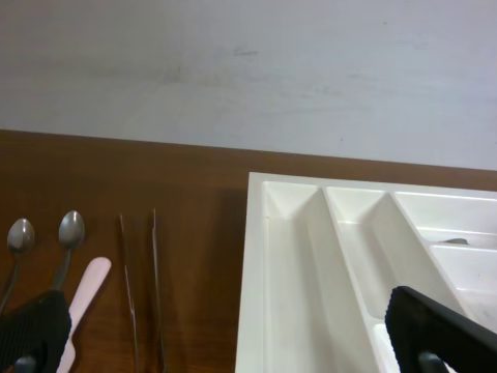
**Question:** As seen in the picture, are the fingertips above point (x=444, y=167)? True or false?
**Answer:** False.

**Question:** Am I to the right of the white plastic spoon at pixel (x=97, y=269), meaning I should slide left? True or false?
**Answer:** true

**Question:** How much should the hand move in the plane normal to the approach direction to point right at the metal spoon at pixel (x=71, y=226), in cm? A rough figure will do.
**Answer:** To center the metal spoon at pixel (x=71, y=226) on the tool axis, the gripper moves 18 centimeters to the left and 13 centimeters down.

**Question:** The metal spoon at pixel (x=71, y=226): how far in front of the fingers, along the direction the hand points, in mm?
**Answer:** 244 millimeters from the fingertips.

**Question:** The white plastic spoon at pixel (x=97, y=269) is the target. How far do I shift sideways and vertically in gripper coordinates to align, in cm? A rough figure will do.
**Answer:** The in-plane displacement from the gripper axis to the white plastic spoon at pixel (x=97, y=269) amounts to 13 centimeters to the left and 15 centimeters down.

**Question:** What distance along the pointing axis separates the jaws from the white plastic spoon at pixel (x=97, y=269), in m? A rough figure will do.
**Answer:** The white plastic spoon at pixel (x=97, y=269) is 0.19 meters ahead.

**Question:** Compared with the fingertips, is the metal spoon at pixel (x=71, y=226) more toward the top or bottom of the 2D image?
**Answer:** The metal spoon at pixel (x=71, y=226) is nearer the top of the 2D image than the fingertips.

